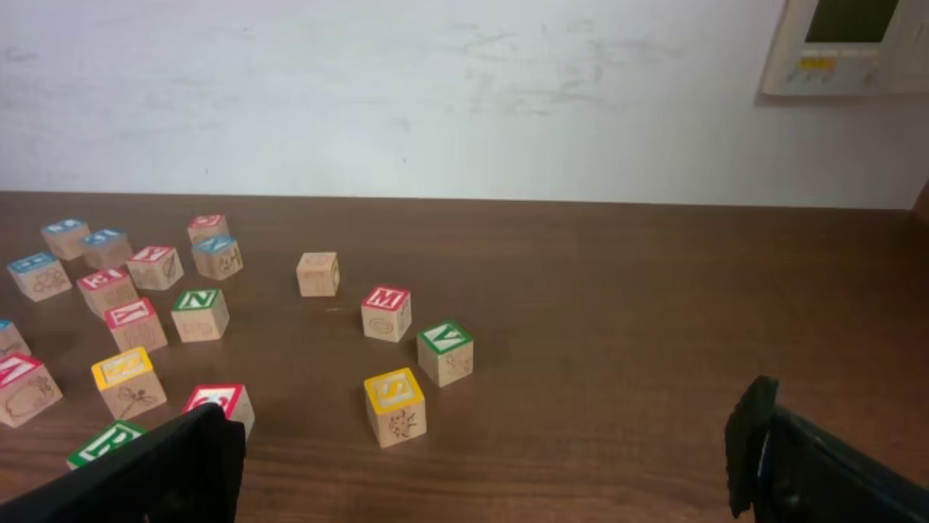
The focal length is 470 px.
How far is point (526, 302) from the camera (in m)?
0.42
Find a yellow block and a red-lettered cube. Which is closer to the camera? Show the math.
Yellow block: at (392, 390), depth ~ 29.0 cm
Red-lettered cube: at (134, 324), depth ~ 34.9 cm
Depths: 29.0 < 34.9
Answer: yellow block
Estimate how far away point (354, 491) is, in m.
0.27
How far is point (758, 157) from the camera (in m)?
0.59
